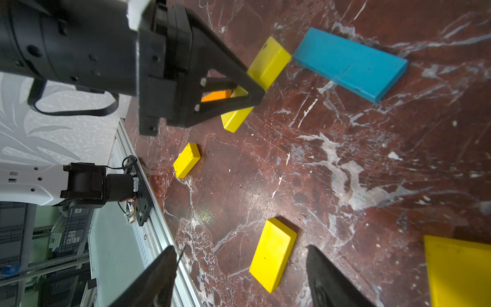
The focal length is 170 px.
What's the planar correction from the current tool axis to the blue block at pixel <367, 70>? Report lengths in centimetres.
Right 10.0 cm, up 8.2 cm
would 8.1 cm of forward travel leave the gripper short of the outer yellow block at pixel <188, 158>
Yes
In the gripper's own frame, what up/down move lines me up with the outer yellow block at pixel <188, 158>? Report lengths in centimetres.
Down 4.7 cm
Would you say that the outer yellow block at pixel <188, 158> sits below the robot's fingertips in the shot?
No
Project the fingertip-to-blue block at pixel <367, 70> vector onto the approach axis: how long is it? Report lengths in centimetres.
~8.8 cm
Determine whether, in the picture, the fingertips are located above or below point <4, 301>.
Above
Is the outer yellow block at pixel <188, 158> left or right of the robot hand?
Left
